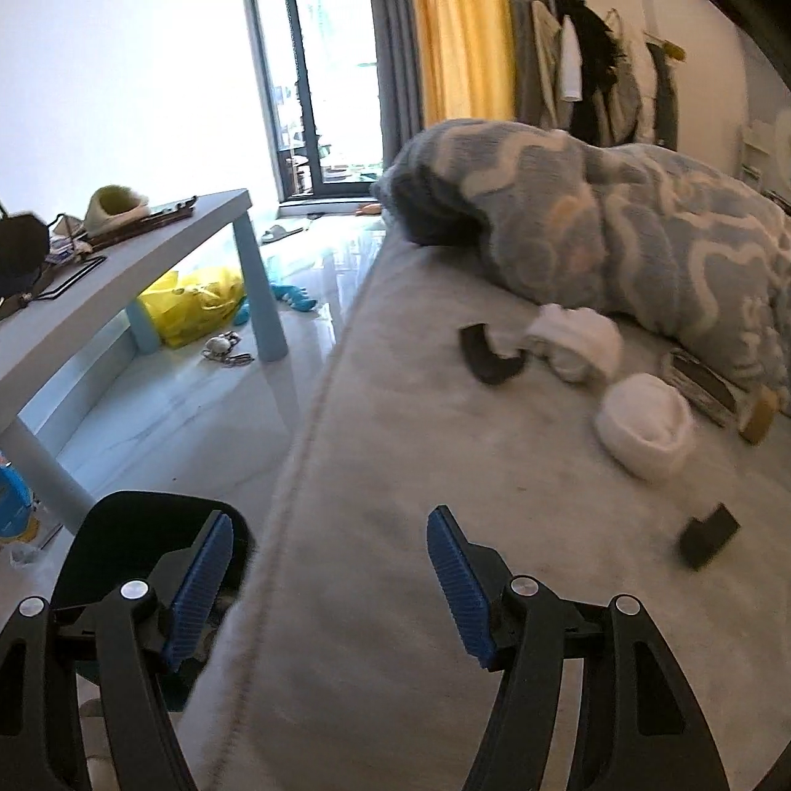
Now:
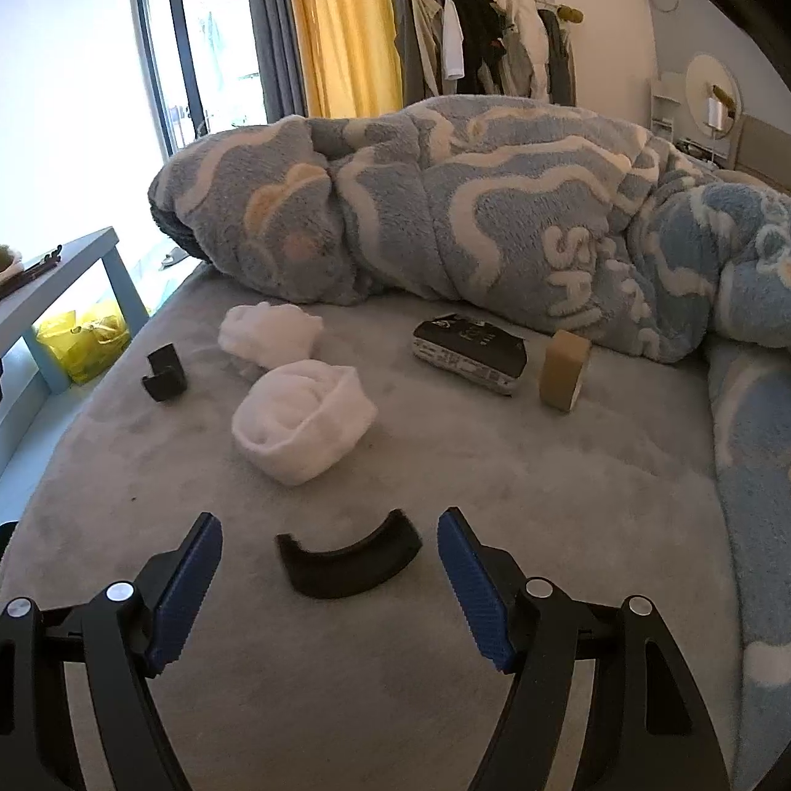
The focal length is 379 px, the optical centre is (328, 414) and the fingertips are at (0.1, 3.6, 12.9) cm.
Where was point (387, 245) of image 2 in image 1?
[643, 280]
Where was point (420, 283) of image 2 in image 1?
[652, 317]
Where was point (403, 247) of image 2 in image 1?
[656, 285]
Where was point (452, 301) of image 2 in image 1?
[666, 337]
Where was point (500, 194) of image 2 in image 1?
[718, 259]
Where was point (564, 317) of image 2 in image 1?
[741, 368]
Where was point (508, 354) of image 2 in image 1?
[724, 393]
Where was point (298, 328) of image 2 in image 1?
[614, 338]
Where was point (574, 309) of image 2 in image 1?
[748, 363]
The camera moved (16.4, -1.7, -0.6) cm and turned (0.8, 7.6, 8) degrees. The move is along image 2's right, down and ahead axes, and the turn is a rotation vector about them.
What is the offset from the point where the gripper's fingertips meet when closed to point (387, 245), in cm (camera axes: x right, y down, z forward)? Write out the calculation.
Same point in image 1: (643, 280)
Lens distortion: too large to triangulate
Depth ≈ 24.9 cm
Right of the camera ≈ 4.2 cm
Down from the camera ≈ -12.1 cm
Offset = (right, down, depth) − fingertips = (4.2, -12.1, 24.9) − (0.1, 3.6, 12.9) = (4.1, -15.7, 12.0) cm
If I closed now, would that point be between the fingertips? no
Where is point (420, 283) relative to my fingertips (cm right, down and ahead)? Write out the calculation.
Same point in image 1: (652, 317)
Lens distortion: too large to triangulate
Depth ≈ 26.7 cm
Right of the camera ≈ 6.8 cm
Down from the camera ≈ -9.9 cm
Offset = (right, down, depth) − fingertips = (6.8, -9.9, 26.7) − (0.1, 3.6, 12.9) = (6.7, -13.5, 13.8) cm
If I closed now, would that point be between the fingertips? no
